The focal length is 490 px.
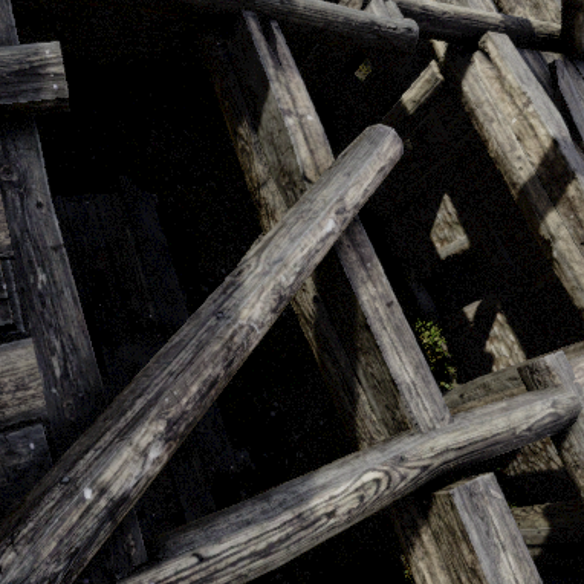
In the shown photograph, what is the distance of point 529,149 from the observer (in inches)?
271

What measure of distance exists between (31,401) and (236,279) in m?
1.38

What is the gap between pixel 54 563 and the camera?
1.93 m

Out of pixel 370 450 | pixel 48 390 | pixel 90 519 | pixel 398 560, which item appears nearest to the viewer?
pixel 90 519

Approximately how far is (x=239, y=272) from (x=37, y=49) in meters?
2.05

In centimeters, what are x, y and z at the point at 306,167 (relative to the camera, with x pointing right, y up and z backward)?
(10, 108, -437)

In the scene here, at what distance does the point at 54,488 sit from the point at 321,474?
65.5 inches

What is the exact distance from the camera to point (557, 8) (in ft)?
29.0

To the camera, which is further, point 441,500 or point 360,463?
point 441,500

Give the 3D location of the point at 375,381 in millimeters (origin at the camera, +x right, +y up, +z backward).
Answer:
(645, -727, -3938)

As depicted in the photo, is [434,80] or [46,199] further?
[434,80]

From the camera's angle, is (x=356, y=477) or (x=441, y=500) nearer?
(x=356, y=477)

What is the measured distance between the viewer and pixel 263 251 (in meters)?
3.29

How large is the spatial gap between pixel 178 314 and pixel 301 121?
122 inches

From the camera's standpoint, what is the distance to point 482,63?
7304 mm

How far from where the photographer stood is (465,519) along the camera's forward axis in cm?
349

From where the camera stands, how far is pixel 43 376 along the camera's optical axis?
2.59 m

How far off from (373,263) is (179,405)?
2.30 metres

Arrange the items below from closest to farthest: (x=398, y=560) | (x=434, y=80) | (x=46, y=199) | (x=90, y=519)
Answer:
(x=90, y=519), (x=46, y=199), (x=434, y=80), (x=398, y=560)

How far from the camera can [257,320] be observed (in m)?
2.96

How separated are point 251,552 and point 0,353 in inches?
69.0

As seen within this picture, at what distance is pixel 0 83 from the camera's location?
3.10m

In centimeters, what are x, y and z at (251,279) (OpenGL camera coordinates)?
(-27, 7, -309)
